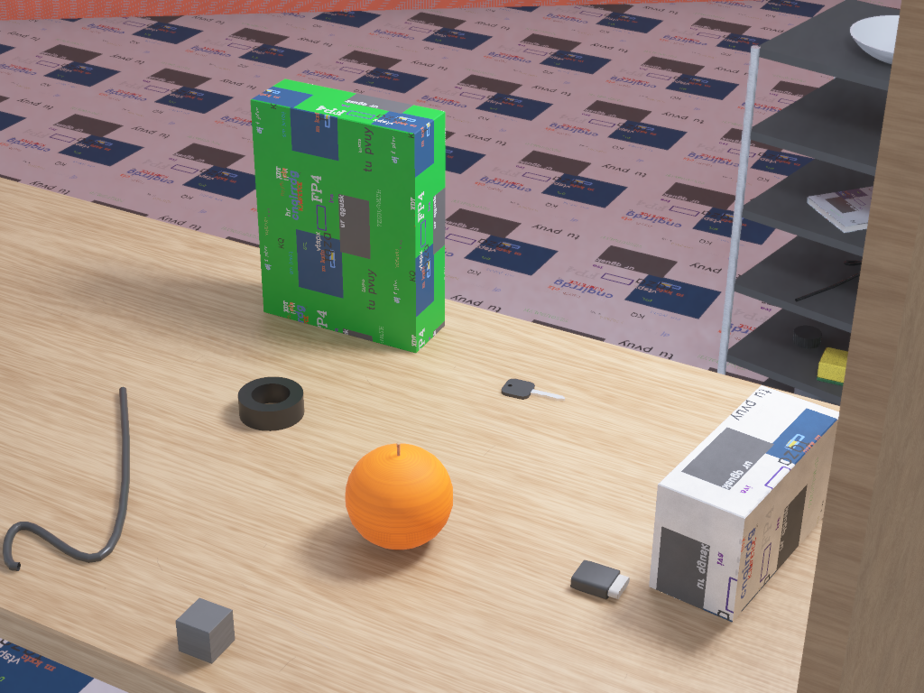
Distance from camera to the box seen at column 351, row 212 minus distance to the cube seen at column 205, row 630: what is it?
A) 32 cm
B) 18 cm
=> A
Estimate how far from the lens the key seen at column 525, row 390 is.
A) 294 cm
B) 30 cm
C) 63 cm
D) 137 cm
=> D
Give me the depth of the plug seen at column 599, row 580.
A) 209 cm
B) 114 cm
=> B
